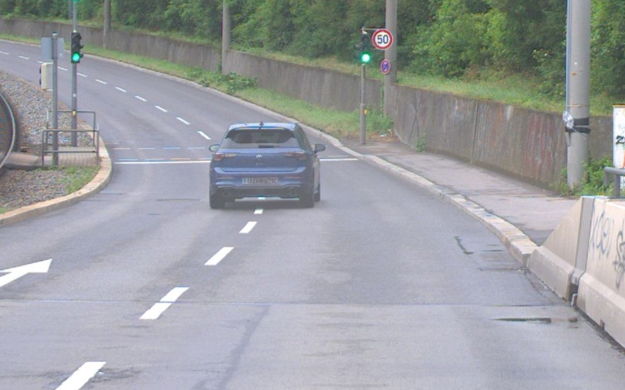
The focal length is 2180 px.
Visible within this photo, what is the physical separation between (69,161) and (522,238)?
26.5 m

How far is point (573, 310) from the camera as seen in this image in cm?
1747

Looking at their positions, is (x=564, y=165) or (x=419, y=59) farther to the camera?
(x=419, y=59)

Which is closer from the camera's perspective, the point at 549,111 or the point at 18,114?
the point at 549,111

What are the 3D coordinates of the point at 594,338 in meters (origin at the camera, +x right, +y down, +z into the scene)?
(1.99, 1.01, 15.37)

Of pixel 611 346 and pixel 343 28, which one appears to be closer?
pixel 611 346

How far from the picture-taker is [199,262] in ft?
74.5

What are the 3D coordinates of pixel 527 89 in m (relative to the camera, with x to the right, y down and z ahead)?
(4.76, -2.32, 48.17)

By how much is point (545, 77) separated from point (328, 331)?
39.7 metres

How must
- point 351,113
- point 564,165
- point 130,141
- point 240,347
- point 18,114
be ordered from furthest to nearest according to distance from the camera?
1. point 18,114
2. point 351,113
3. point 130,141
4. point 564,165
5. point 240,347

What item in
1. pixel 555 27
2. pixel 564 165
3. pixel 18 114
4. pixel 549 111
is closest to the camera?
pixel 564 165

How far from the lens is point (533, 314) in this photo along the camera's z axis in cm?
1695

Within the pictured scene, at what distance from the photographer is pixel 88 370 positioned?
1329cm

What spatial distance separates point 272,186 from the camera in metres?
35.5

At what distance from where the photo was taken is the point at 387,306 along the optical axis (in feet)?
58.4

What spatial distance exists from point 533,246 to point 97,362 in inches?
459

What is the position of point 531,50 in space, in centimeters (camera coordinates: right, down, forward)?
(543, -356, 5383)

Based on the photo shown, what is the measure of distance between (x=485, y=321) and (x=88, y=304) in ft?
10.7

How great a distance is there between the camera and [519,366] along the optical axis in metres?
13.8

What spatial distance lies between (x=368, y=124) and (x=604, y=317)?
4811cm

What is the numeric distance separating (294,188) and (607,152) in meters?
5.84

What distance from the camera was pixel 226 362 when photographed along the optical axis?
45.0 ft

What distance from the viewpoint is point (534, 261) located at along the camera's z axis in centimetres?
2332
